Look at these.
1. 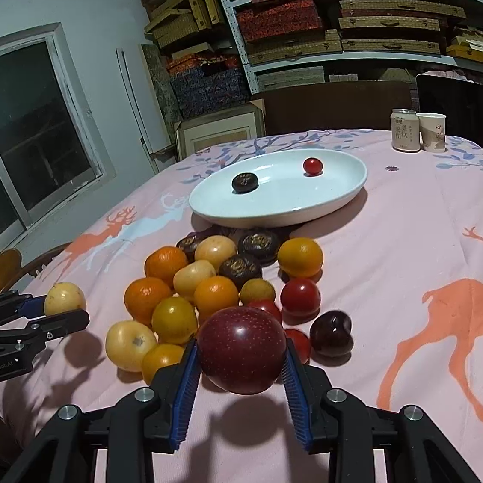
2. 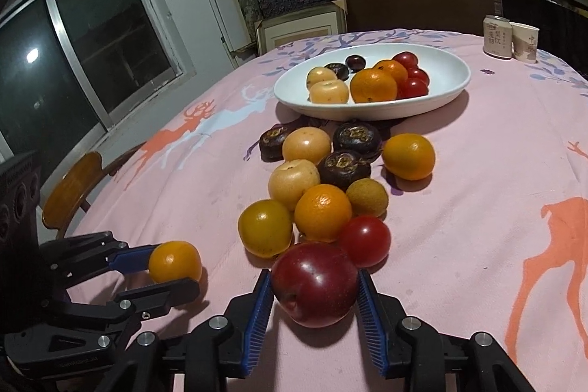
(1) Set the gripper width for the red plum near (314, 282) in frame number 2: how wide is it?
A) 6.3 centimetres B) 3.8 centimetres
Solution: B) 3.8 centimetres
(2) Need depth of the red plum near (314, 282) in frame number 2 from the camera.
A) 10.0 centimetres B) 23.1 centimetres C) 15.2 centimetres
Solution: A) 10.0 centimetres
